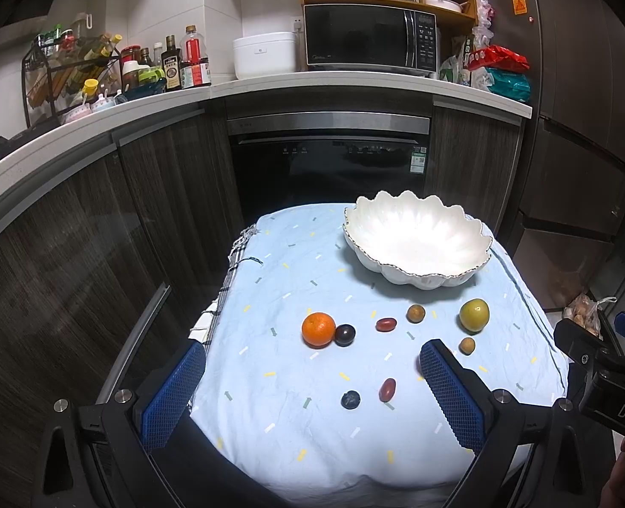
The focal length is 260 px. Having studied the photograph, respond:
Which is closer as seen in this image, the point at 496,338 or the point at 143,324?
the point at 496,338

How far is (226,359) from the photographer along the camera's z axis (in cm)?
31.5

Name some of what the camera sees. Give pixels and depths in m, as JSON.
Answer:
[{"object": "dark blueberry", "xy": [350, 399], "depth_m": 0.260}]

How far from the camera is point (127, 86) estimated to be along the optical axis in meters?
0.533

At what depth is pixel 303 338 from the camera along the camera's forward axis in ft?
1.133

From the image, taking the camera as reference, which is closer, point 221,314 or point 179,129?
point 221,314

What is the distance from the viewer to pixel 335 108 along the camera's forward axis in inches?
24.77

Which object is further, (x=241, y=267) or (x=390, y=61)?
(x=390, y=61)

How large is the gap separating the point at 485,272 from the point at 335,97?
21.83 inches

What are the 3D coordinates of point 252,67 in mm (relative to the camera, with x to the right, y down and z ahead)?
(-213, -667, 750)

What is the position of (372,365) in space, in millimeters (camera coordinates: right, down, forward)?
(77, 140, 305)

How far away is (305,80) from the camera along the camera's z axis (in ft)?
1.841

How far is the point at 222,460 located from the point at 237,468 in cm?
1.9

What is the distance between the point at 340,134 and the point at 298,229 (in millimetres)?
320

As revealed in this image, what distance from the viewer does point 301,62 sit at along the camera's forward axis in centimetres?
79.0

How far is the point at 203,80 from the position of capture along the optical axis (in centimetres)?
64.0

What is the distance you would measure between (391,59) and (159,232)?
0.839 meters

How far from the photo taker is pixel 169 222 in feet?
1.739
